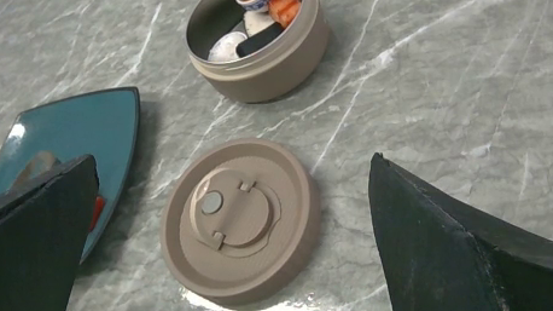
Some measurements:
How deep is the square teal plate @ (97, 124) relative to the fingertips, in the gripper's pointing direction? 19.4 cm.
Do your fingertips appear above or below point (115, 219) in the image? Above.
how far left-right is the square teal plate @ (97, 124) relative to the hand Left: 13.8 cm.
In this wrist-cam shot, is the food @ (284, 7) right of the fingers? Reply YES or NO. YES.
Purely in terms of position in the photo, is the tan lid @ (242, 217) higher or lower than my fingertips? Lower.
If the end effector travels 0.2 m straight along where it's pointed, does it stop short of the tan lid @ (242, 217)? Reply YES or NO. NO.
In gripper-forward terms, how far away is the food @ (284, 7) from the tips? 21.6 cm.
